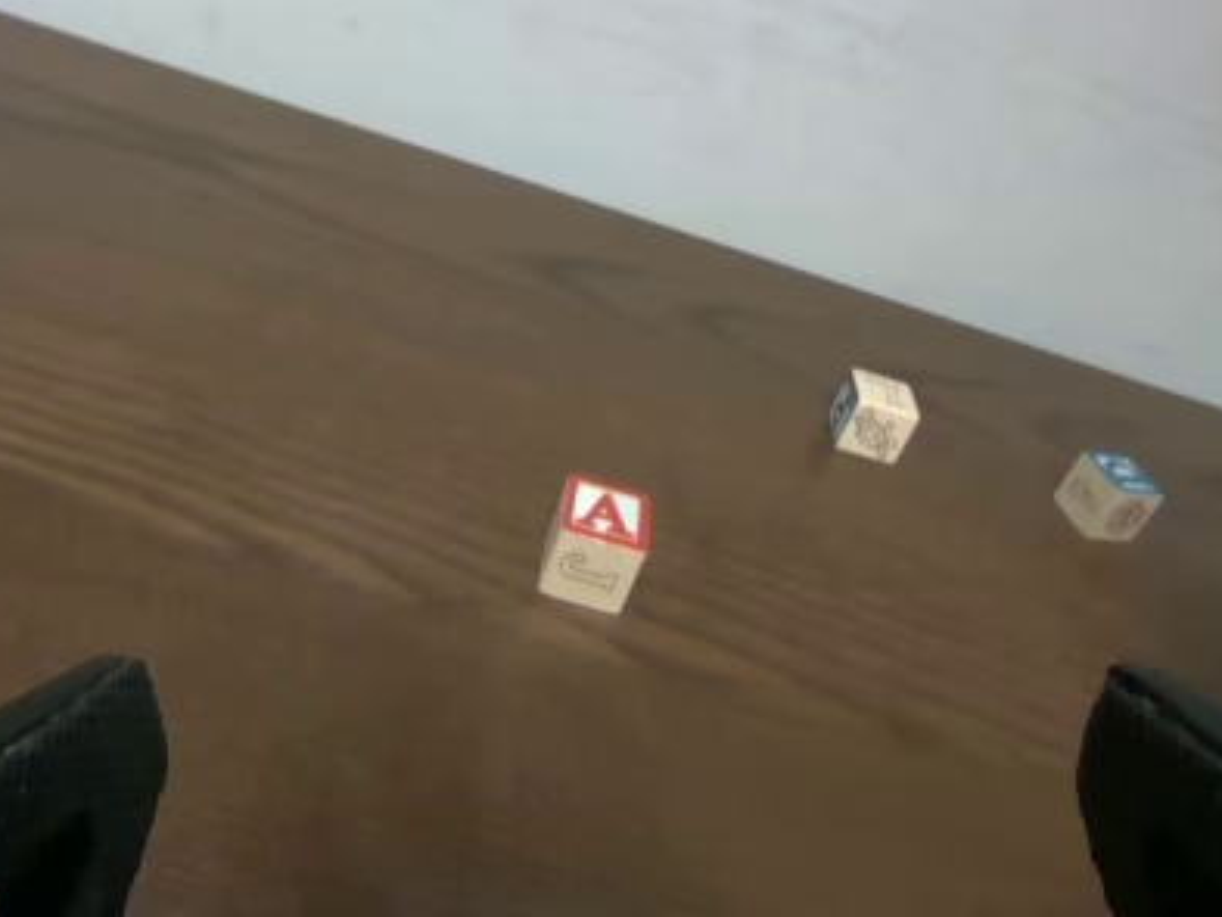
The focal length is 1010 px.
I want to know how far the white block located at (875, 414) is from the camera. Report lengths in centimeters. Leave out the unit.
45.7
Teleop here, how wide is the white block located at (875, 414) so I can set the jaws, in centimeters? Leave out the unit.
3.6
